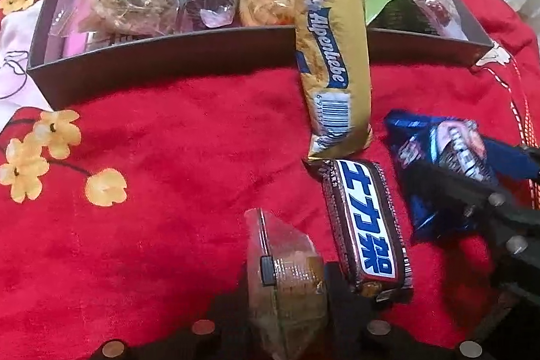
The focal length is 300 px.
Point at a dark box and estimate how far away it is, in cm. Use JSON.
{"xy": [202, 63], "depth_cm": 12.0}
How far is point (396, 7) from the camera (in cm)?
16.1
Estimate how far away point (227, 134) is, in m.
0.125
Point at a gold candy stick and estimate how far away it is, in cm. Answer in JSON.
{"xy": [335, 52], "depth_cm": 11.3}
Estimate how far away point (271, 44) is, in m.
0.124
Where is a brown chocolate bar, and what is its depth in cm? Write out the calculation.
Position in the image: (366, 228)
Edge pixels: (347, 159), (385, 300)
Size in pixels = sqrt((385 - 347)^2 + (300 - 159)^2) = 146 px
Real size: about 6.5 cm
Depth = focal length * real size / size in pixels = 300 * 6.5 / 146 = 13.4 cm
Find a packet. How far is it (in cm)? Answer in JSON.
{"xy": [442, 161], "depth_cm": 13.6}
